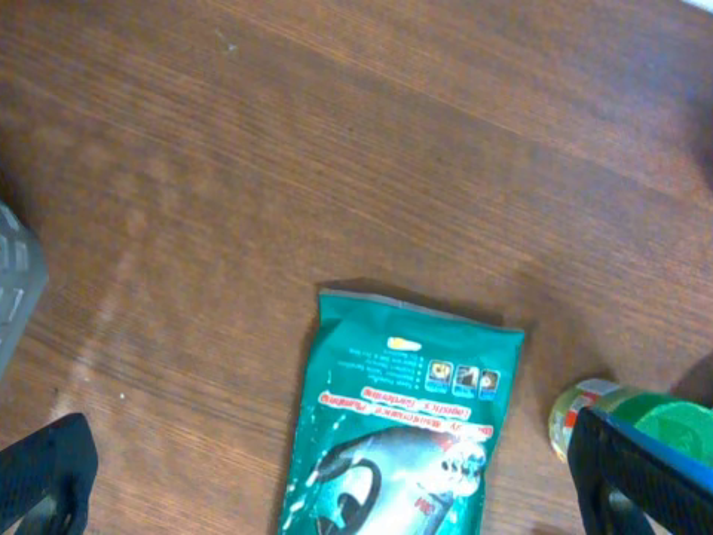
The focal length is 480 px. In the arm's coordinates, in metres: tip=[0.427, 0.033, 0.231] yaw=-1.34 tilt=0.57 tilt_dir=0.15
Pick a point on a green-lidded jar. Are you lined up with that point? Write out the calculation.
Green-lidded jar: pixel (666, 416)
Going straight down, the gripper lands at: (317, 356)
Error right in the picture ≈ 0.187 m
Error up in the picture ≈ -0.026 m
Picture right, in the arm's axes = (cos(yaw), sin(yaw)) = (cos(-1.34), sin(-1.34)) = (0.229, -0.973)
Picture up, in the arm's axes = (-sin(yaw), cos(yaw)) = (0.973, 0.229)
Move = error right · picture right + error up · picture up = 0.187 · (0.229, -0.973) + (-0.026) · (0.973, 0.229) = (0.018, -0.188) m
New position = tip + move = (0.427, 0.033) + (0.018, -0.188) = (0.445, -0.155) m
Length of the move = √(0.018² + (-0.188)²) = 0.189 m
Lined up (within 0.02 m)? 0.189 ≥ 0.02, so no
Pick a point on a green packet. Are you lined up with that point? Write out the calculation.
Green packet: pixel (412, 366)
Going straight down, the gripper lands at: (317, 356)
Error right in the picture ≈ 0.061 m
Error up in the picture ≈ -0.005 m
Picture right, in the arm's axes = (cos(yaw), sin(yaw)) = (cos(-1.34), sin(-1.34)) = (0.229, -0.973)
Picture up, in the arm's axes = (-sin(yaw), cos(yaw)) = (0.973, 0.229)
Move = error right · picture right + error up · picture up = 0.061 · (0.229, -0.973) + (-0.005) · (0.973, 0.229) = (0.009, -0.060) m
New position = tip + move = (0.427, 0.033) + (0.009, -0.060) = (0.436, -0.027) m
Length of the move = √(0.009² + (-0.060)²) = 0.061 m
Lined up (within 0.02 m)? 0.061 ≥ 0.02, so no
